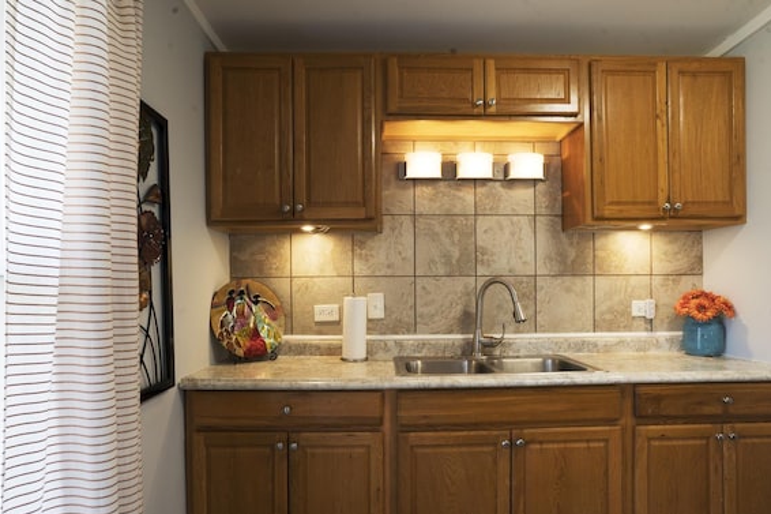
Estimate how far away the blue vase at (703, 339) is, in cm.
239.8
